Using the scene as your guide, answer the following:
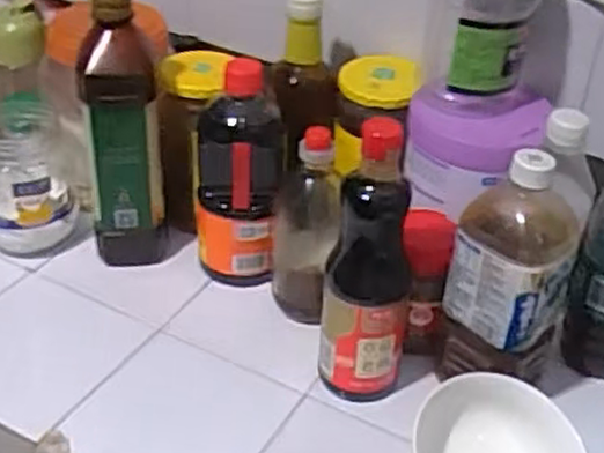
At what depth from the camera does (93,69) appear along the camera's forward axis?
0.729 metres

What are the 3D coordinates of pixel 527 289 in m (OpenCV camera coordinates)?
(0.163, 0.046, 0.611)

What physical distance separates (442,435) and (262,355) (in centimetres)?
20.0

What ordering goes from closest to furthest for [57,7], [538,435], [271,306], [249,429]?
1. [538,435]
2. [249,429]
3. [271,306]
4. [57,7]

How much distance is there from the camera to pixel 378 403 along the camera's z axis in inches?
27.68

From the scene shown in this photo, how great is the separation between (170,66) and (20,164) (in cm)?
16.7

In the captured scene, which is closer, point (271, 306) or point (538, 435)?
point (538, 435)

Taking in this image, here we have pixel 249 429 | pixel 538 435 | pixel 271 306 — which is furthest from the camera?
pixel 271 306

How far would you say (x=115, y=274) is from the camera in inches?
32.67

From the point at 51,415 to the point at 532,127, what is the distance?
459 mm

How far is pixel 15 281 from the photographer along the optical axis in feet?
2.666

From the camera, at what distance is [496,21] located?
67.1 cm

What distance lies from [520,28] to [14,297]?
0.515 metres

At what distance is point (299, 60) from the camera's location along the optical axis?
808 millimetres

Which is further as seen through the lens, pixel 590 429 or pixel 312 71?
pixel 312 71

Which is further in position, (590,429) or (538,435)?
(590,429)

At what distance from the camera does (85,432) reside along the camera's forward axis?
681 millimetres

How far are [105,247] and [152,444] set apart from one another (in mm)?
243

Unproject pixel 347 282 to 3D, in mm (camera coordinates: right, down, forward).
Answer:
(35, 42, 644)

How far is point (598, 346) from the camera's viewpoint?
717mm

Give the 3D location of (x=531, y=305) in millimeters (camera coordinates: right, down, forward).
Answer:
(170, 59, 623)

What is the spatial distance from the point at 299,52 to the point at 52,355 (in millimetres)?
354

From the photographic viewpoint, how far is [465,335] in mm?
669
